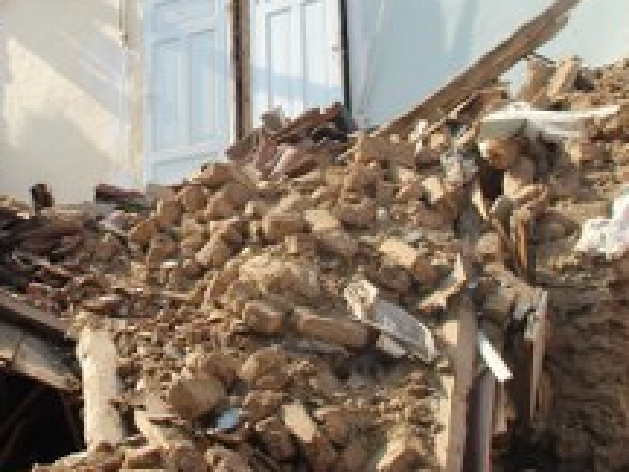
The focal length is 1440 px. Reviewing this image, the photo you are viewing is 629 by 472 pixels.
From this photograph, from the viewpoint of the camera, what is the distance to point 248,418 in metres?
6.19

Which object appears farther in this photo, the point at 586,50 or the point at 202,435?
the point at 586,50

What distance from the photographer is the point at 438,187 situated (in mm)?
7732

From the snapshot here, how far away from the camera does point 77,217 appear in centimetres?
923

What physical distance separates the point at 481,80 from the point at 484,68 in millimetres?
111

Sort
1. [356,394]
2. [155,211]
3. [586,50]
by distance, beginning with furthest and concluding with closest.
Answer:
1. [586,50]
2. [155,211]
3. [356,394]

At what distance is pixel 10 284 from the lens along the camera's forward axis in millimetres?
8010

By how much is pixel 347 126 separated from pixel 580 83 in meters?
2.31

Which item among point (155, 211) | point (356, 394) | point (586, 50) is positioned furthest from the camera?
point (586, 50)

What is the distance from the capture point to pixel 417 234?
742 cm

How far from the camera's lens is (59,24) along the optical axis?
13.6m

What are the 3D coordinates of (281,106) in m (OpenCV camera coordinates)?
(-0.27, -1.07, 11.84)

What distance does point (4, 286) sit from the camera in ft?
26.1

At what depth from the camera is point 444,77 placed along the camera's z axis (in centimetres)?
1113

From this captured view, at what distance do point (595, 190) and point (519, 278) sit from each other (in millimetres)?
786

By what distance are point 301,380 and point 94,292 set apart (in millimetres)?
1710

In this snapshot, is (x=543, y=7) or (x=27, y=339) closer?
(x=27, y=339)

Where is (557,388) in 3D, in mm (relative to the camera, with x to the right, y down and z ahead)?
(1187, 745, 7425)

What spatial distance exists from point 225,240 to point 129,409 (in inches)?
59.5

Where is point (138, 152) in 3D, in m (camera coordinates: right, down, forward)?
(-1.56, -0.73, 12.72)

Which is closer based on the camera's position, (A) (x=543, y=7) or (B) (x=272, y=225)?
(B) (x=272, y=225)

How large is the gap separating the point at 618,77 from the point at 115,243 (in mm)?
3274

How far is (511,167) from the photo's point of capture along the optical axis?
809 cm
